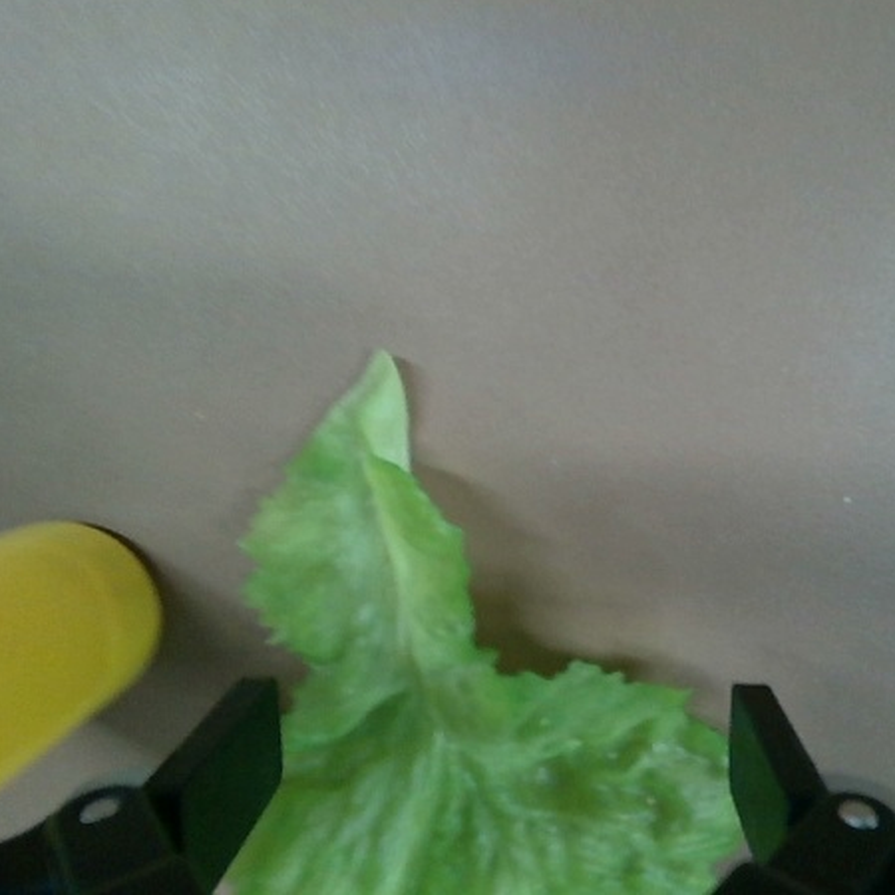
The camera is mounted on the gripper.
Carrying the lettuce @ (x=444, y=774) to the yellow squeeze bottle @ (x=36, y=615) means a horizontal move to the left in the frame.
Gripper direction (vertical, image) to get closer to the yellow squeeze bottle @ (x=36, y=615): up.
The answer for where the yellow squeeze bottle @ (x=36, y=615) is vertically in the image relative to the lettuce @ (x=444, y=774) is up.
